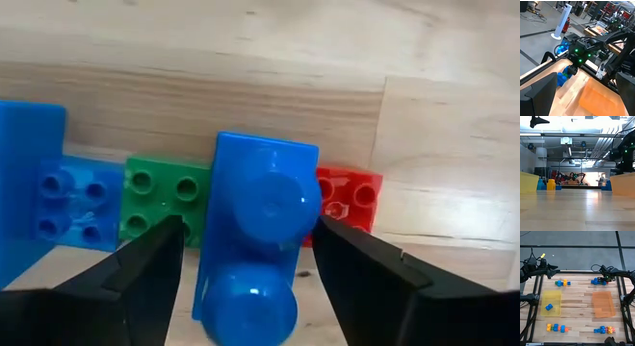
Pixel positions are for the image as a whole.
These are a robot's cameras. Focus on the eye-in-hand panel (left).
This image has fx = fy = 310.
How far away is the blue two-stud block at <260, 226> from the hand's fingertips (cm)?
The straight-line distance between the gripper tips and the blue two-stud block at <260, 226> is 2.6 centimetres.
